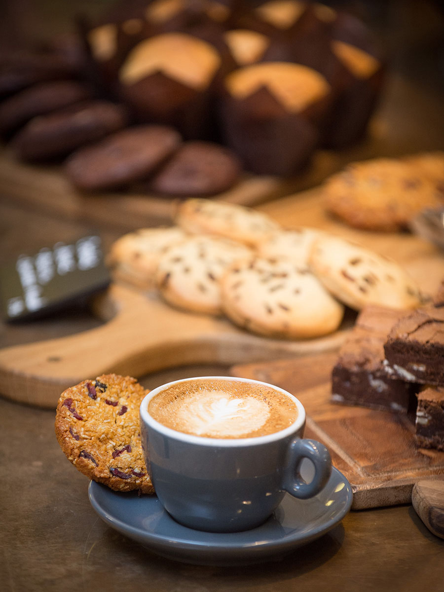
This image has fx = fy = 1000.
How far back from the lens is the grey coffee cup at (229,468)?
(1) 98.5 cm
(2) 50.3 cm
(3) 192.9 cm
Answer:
(2) 50.3 cm
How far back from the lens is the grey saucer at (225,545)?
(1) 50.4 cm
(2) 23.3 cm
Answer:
(1) 50.4 cm
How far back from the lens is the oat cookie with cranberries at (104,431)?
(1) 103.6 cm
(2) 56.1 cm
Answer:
(2) 56.1 cm
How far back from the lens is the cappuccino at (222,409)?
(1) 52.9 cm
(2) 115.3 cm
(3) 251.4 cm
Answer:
(1) 52.9 cm
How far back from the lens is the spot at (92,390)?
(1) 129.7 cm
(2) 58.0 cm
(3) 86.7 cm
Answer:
(2) 58.0 cm
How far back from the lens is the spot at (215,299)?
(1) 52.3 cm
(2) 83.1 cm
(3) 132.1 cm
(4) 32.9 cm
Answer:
(2) 83.1 cm
